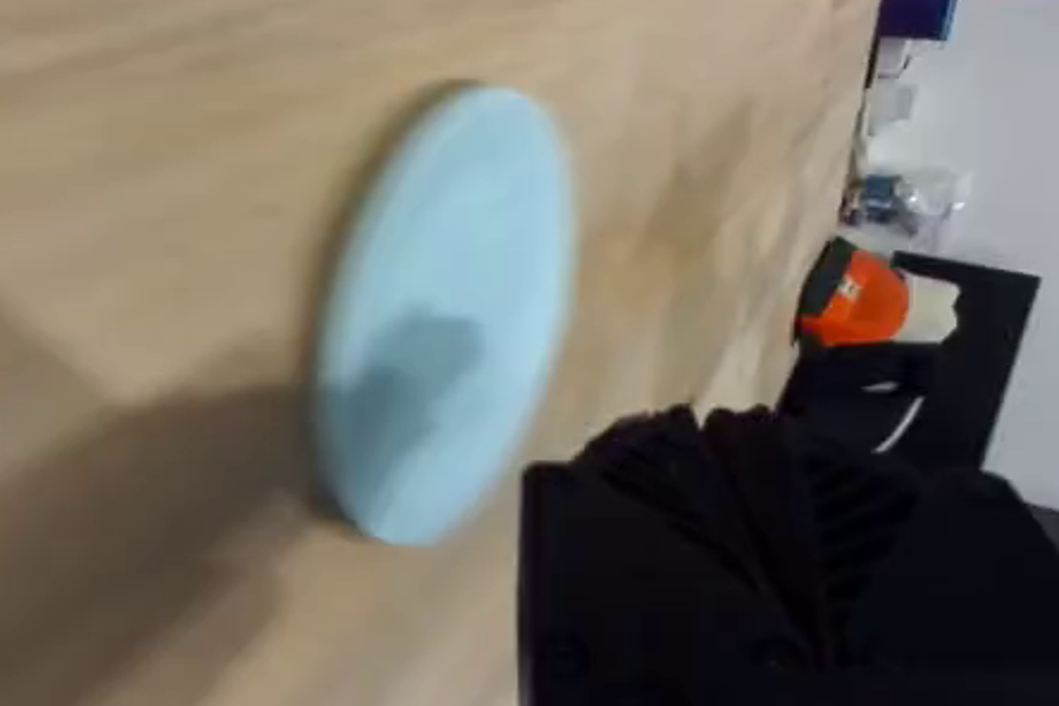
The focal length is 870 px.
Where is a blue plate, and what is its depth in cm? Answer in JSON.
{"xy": [451, 287], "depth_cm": 21.5}
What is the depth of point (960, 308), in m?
2.35
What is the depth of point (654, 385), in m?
0.44
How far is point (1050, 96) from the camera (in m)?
2.24
